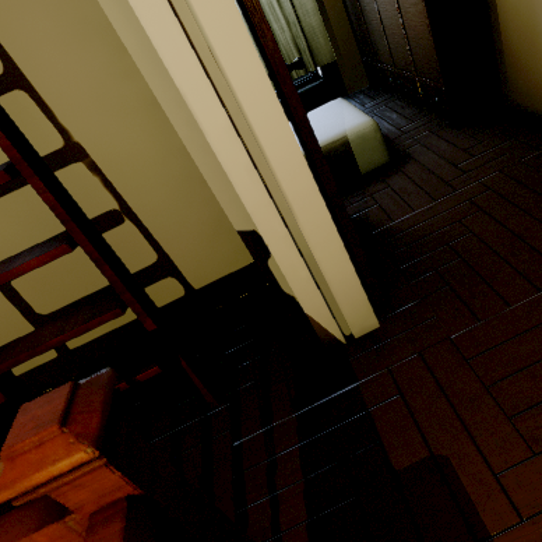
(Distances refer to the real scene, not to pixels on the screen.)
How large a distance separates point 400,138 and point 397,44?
847 mm

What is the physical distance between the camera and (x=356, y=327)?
2.00 metres

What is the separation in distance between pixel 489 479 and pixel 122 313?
1432mm

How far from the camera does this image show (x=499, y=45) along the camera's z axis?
113 inches

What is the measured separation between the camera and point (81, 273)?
2.52 m

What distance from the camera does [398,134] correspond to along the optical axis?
11.6ft

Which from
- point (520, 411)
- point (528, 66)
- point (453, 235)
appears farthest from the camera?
point (528, 66)

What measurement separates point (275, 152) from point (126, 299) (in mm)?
850

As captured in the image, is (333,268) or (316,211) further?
(333,268)

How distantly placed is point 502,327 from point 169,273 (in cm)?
173

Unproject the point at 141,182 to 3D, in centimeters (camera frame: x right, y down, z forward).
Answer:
(-61, -44, 230)

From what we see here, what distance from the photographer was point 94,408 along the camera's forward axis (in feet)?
2.12

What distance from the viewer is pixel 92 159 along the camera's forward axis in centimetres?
222

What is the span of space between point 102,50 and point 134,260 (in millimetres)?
1025

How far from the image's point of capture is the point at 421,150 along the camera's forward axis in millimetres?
3158

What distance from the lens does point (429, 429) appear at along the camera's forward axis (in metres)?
1.53

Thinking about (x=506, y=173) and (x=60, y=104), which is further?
(x=506, y=173)

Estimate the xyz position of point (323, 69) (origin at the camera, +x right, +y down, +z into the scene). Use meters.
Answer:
(0.60, -2.23, 4.81)

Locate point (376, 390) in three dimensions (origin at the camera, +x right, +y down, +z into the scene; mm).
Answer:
(431, 474, 1759)

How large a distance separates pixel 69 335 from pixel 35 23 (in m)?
1.26

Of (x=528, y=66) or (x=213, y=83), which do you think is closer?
(x=213, y=83)

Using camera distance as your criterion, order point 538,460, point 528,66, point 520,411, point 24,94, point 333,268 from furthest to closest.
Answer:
point 528,66, point 24,94, point 333,268, point 520,411, point 538,460

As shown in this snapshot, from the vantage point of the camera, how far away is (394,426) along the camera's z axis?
5.26ft
